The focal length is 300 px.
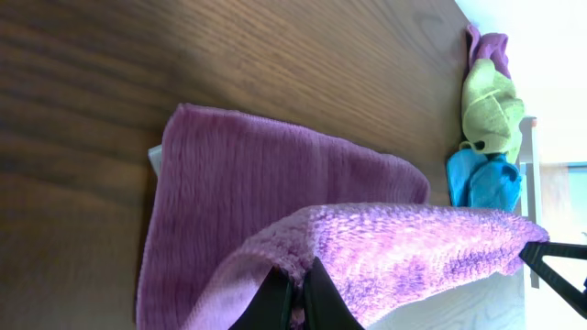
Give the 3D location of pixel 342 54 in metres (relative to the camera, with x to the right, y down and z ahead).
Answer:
(0.042, -0.101, 0.269)

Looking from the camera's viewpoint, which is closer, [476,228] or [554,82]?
[476,228]

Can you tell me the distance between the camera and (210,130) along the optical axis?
16.4 cm

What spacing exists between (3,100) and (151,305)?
106 mm

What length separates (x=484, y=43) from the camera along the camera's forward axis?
54.5 cm

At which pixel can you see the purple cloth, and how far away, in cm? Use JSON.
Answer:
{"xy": [274, 174], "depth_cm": 19.4}

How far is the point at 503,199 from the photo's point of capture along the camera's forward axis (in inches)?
20.52

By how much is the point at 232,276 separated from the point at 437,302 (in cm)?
38.8

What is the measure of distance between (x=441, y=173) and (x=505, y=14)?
0.361 m

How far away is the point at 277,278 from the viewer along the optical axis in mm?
76

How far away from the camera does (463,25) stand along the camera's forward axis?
0.544 meters

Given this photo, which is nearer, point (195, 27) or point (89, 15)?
point (89, 15)

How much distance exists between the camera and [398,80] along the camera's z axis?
0.346 metres

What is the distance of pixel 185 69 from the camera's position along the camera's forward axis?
0.164 meters

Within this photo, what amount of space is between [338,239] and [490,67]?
1.784ft

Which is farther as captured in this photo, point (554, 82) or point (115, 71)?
point (554, 82)

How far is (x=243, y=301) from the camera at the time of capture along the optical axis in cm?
11.0

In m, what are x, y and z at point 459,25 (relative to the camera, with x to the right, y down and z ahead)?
(0.292, -0.251, 0.526)
